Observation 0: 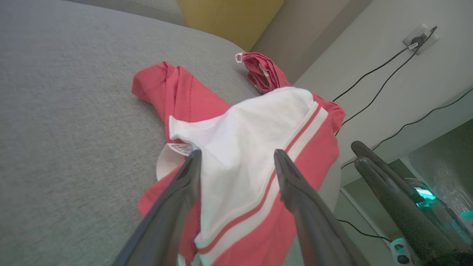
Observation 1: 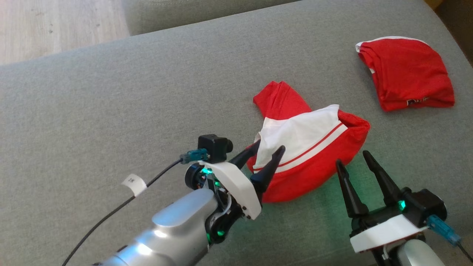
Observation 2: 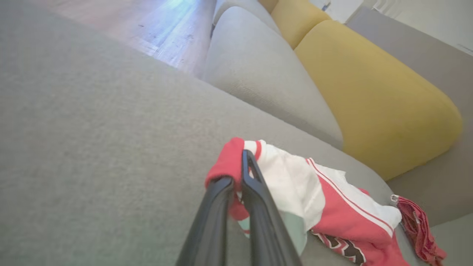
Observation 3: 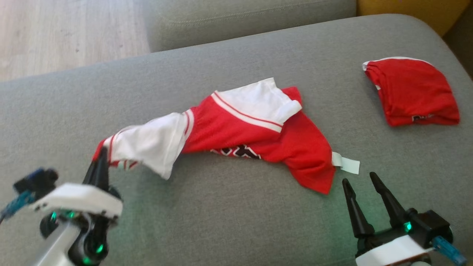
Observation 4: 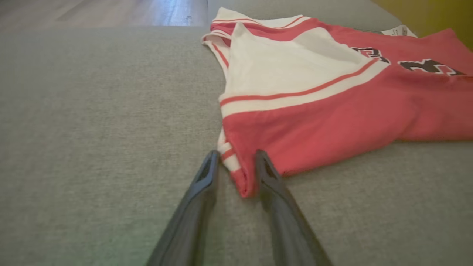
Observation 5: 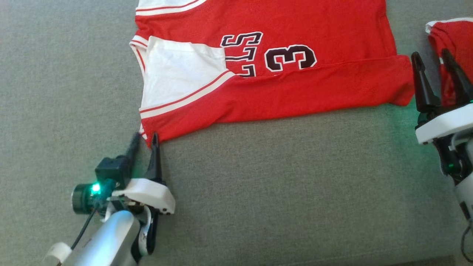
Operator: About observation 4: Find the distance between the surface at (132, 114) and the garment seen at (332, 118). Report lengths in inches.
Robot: 5.3 in
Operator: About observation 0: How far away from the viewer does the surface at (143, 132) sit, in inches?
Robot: 6.4 in
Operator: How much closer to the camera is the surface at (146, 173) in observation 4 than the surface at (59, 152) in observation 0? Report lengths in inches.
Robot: 0.8 in
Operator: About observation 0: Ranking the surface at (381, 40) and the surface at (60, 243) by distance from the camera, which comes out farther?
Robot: the surface at (381, 40)
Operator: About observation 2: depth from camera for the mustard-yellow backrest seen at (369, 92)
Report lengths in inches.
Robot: 29.6 in
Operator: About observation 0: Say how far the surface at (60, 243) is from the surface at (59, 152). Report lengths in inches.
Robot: 2.3 in
